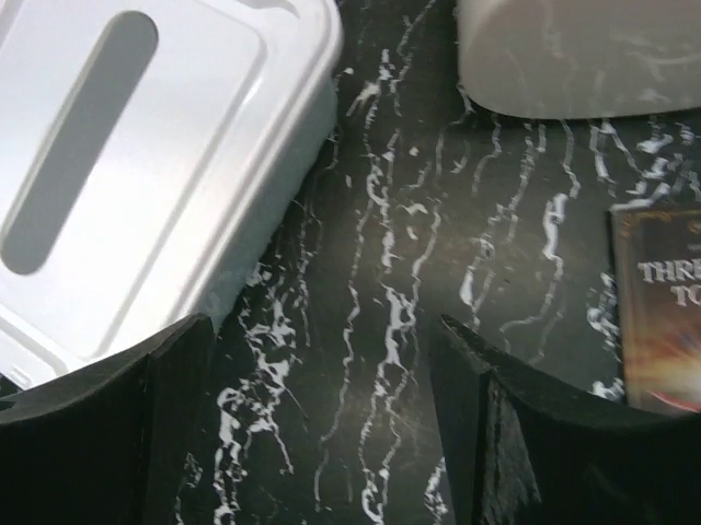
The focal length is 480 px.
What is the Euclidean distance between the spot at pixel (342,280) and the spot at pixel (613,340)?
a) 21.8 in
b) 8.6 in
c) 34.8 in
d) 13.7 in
b
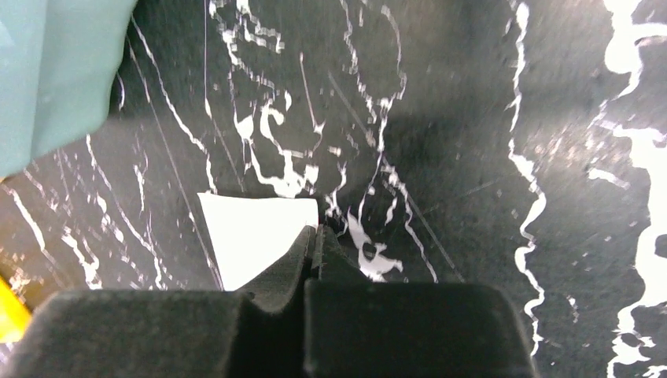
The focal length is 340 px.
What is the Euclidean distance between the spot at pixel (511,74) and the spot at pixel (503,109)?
0.4 in
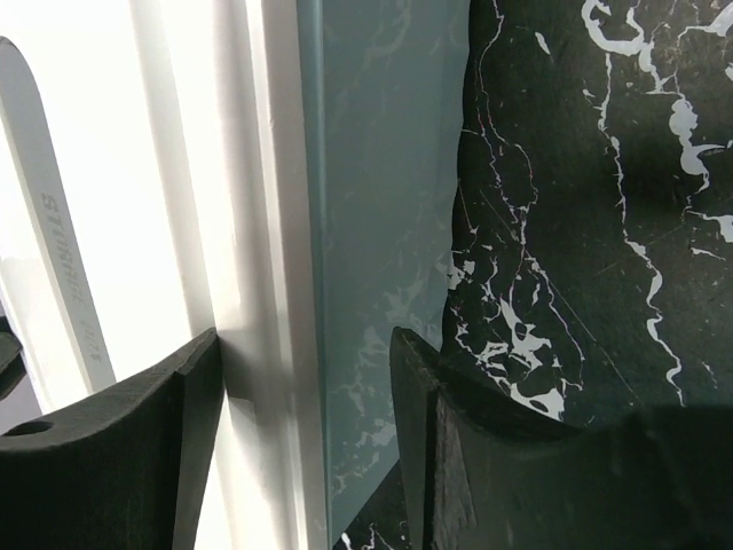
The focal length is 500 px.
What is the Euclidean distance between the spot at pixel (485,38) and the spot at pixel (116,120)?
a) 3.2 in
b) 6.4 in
b
